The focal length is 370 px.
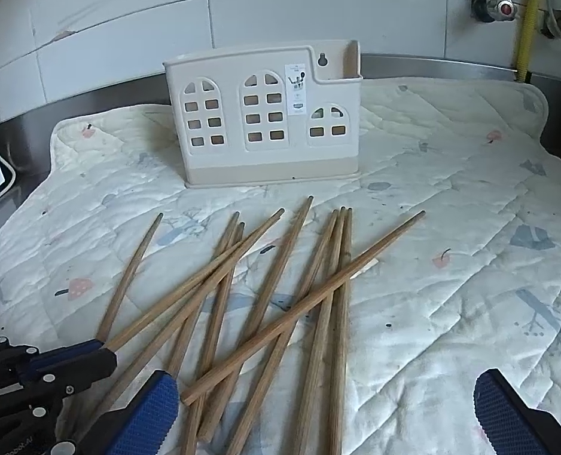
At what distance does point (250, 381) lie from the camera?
188 millimetres

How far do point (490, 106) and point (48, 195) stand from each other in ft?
2.116

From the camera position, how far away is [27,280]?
29.2 centimetres

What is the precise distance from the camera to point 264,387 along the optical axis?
0.593 ft

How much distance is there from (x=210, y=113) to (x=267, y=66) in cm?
7.4

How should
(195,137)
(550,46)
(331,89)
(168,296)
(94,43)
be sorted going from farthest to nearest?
1. (94,43)
2. (550,46)
3. (195,137)
4. (331,89)
5. (168,296)

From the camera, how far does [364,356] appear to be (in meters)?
0.194

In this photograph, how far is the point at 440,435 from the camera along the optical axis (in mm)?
145

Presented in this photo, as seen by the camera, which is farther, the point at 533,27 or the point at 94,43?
the point at 94,43

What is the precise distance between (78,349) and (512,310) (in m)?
0.274

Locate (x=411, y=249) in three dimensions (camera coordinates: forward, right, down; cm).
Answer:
(27.0, 10.0, 1.6)

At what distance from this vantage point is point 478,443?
0.136 metres

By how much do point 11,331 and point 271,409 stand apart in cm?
23.0

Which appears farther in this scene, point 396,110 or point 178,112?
point 396,110

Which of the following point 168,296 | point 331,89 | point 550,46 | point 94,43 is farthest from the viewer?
point 94,43

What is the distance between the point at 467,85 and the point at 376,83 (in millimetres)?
131

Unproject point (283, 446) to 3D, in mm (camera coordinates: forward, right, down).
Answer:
(153, -1, 104)

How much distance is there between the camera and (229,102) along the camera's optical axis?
34.4cm

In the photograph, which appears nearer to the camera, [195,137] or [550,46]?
[195,137]

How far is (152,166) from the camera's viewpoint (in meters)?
0.471

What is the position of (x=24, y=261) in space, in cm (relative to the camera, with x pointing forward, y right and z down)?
(32.1, -27.3, 2.6)

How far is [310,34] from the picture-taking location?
0.469 meters

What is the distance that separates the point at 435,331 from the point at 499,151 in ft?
1.153
